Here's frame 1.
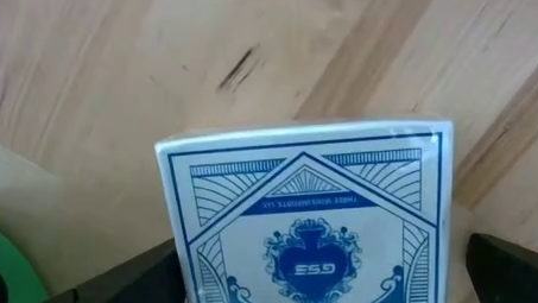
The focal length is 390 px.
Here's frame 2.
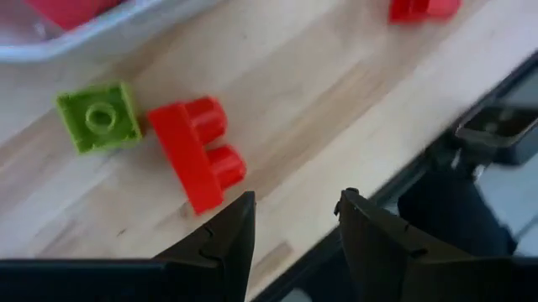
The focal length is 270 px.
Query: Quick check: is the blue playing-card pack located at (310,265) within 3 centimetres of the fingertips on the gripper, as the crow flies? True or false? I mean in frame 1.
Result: true
